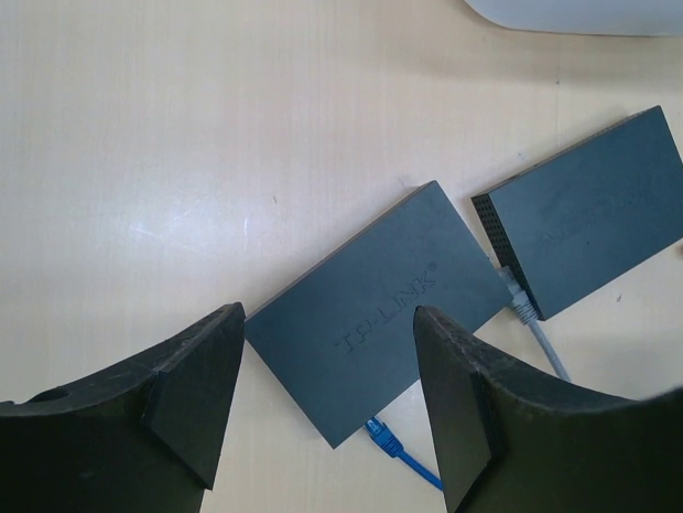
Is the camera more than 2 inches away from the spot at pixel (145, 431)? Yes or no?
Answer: yes
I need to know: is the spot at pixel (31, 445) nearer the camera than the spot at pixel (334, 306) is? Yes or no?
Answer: yes
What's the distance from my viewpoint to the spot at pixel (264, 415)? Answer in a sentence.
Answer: The spot at pixel (264, 415) sits 11.1 inches from the camera.
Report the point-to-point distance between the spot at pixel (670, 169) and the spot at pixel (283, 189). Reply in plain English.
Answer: Straight-line distance, the spot at pixel (670, 169) to the spot at pixel (283, 189): 11.3 inches.
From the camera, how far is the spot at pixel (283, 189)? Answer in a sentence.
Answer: Looking through the camera, the spot at pixel (283, 189) is about 11.3 inches away.
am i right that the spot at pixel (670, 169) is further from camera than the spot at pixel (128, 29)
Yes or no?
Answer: yes
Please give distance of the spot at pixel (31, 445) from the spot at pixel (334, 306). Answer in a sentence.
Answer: As the crow flies, the spot at pixel (31, 445) to the spot at pixel (334, 306) is 8.7 inches.
